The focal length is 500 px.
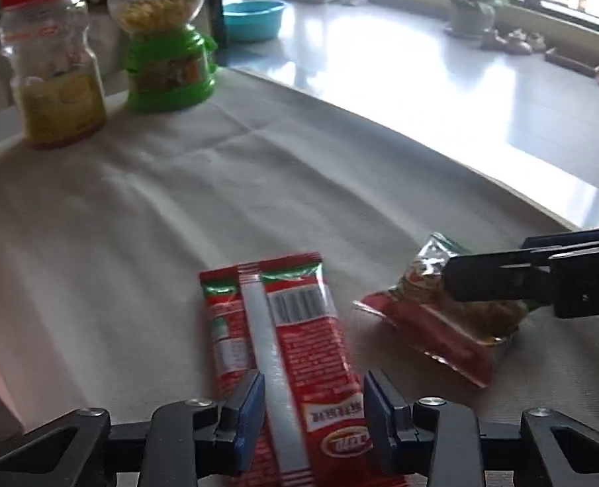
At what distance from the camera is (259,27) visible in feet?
7.710

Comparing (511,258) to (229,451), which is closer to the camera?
(229,451)

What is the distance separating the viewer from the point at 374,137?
36.7 centimetres

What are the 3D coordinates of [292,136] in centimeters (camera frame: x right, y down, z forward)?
(-0.6, -8.2, 37.6)

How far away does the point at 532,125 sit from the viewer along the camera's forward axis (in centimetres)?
163.8

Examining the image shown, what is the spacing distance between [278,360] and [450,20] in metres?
2.694

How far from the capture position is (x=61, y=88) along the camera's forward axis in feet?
1.201

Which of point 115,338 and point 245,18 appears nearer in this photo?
point 115,338

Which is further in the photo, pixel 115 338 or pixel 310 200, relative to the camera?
pixel 310 200

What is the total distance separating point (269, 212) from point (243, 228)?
0.022 metres

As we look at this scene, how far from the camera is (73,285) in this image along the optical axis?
0.257 metres

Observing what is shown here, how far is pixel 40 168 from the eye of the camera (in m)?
0.360

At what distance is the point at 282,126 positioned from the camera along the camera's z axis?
1.279 ft

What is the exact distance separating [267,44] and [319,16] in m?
0.614

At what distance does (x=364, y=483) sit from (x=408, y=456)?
0.201ft

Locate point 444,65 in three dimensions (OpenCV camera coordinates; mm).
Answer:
(648, -809, 2077)

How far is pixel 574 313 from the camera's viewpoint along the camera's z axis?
13.3 centimetres

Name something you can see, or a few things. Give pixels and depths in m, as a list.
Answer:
- long red snack packet (302, 347): 0.190 m
- cloth-covered table (149, 235): 0.288 m
